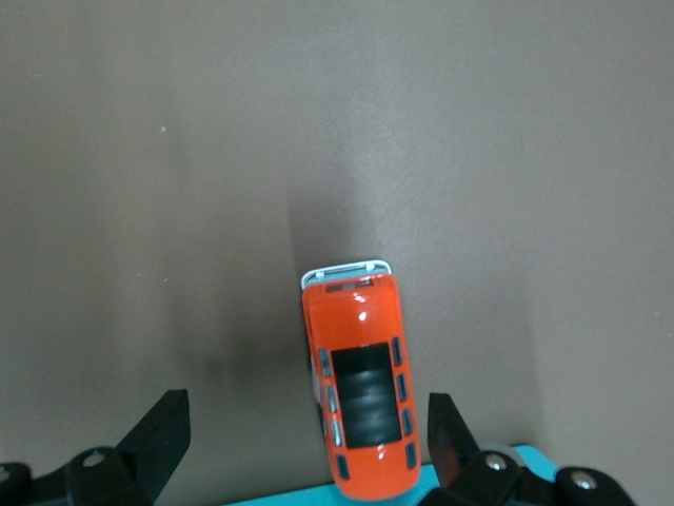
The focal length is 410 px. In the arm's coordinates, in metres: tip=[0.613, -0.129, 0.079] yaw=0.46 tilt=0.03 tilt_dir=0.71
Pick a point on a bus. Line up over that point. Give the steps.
Bus: pixel (361, 395)
Where the gripper would land: (314, 371)
Error right in the picture ≈ 0.022 m
Error up in the picture ≈ -0.009 m
Picture right, in the arm's axes = (cos(yaw), sin(yaw)) = (cos(0.46), sin(0.46)) = (0.896, 0.444)
Picture up, in the arm's axes = (-sin(yaw), cos(yaw)) = (-0.444, 0.896)
Move = error right × picture right + error up × picture up = 0.022 × (0.896, 0.444) + (-0.009) × (-0.444, 0.896) = (0.024, 0.002) m
New position = tip + move = (0.613, -0.129) + (0.024, 0.002) = (0.637, -0.127) m
Distance to move = √(0.024² + 0.002²) = 0.024 m
Lined up to begin with (within 0.02 m)? 0.024 ≥ 0.02, so no
